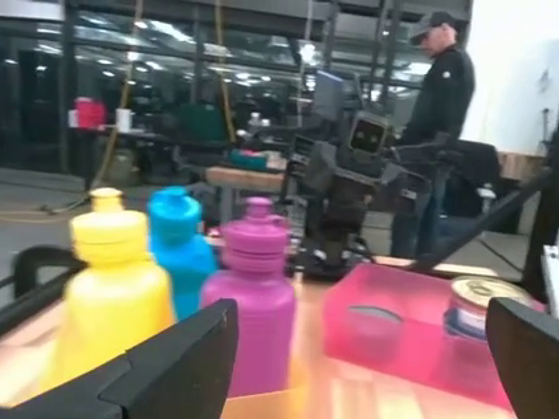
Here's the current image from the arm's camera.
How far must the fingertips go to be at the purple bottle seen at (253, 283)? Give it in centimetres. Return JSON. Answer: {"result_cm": 20.9}
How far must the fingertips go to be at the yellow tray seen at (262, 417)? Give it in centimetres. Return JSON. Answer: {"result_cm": 24.4}
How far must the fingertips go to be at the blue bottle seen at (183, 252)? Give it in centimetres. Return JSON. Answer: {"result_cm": 34.7}
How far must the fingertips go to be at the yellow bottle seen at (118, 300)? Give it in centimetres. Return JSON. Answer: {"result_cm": 23.7}
